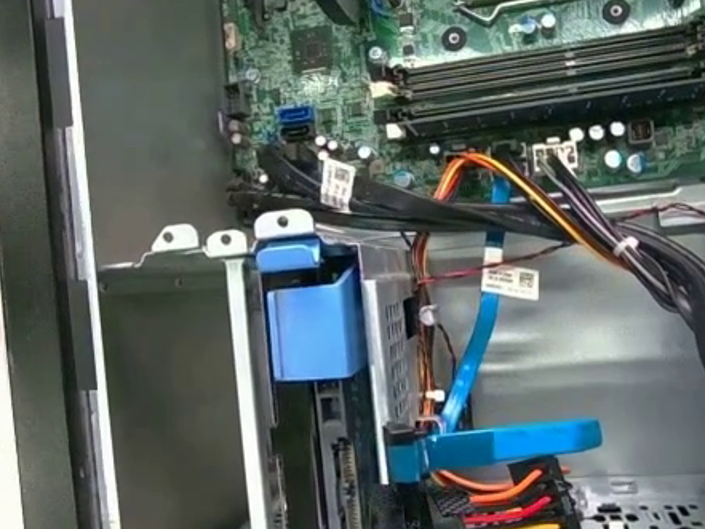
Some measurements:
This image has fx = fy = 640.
the spot at pixel 432,214 camera range = 0.25 m
viewer distance to the spot at pixel 61,74 = 0.19 m
the spot at pixel 603,312 camera distance = 0.31 m
which farther the spot at pixel 555,443 or the spot at pixel 501,35 = The spot at pixel 501,35
range to the spot at pixel 681,11 = 0.28 m
the spot at pixel 504,23 distance from viewpoint = 0.30 m
